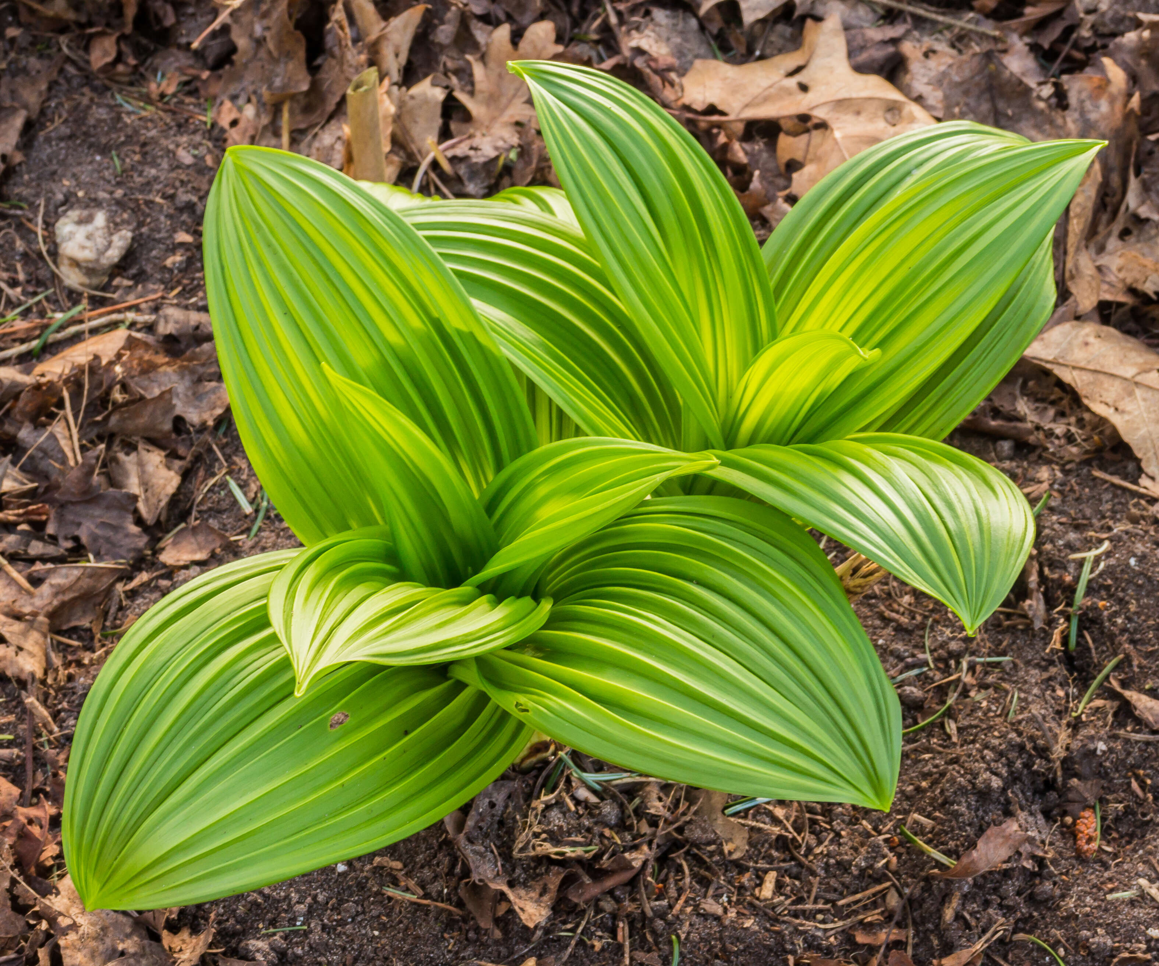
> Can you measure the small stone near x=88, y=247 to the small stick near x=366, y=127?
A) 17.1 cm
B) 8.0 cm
A)
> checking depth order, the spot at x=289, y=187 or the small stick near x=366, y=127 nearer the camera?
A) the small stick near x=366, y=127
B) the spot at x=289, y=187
B)
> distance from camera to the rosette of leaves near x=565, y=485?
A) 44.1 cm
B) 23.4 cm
A)
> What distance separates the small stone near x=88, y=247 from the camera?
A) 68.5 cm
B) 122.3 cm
A)
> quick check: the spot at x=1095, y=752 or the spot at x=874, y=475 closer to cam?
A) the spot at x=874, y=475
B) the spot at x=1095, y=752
A)
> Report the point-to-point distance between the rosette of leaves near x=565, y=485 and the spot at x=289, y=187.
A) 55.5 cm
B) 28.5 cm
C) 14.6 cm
C)
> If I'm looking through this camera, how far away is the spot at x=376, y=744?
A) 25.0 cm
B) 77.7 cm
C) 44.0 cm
C)
